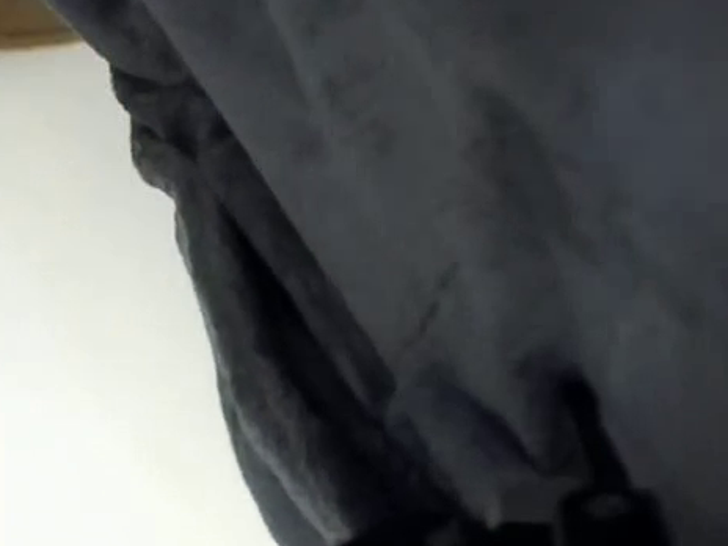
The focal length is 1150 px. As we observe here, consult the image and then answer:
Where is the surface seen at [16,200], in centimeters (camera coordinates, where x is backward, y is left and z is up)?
(-142.8, 42.1, 8.7)

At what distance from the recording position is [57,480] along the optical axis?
4.493 feet

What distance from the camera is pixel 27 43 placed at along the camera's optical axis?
55.18 inches

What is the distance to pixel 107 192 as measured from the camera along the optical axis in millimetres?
1498

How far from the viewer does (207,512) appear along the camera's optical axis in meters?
1.465

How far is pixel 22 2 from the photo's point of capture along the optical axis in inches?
51.91

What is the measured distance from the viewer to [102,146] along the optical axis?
1.514 meters

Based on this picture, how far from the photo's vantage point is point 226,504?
1484 millimetres

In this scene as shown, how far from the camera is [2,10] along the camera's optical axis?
4.298 feet

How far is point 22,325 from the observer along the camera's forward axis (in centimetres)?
138.9
